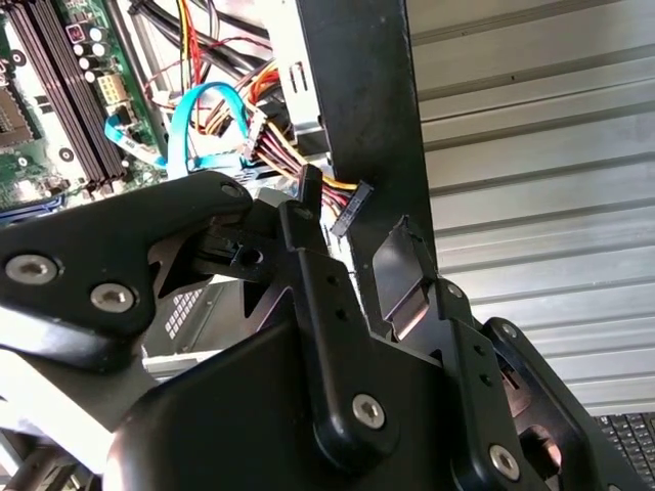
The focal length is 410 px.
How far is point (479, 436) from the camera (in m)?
0.07
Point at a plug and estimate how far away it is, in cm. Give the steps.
Pixel: (347, 210)
Opposite edges: (335, 236), (368, 184)
Span in pixels = √((368 − 335)² + (236 − 184)²) = 62 px
True span ≈ 2.4 cm
Depth = focal length × true span / span in pixels = 410 × 2.4 / 62 = 15.9 cm
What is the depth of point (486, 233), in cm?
36.1
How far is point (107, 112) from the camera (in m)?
0.31
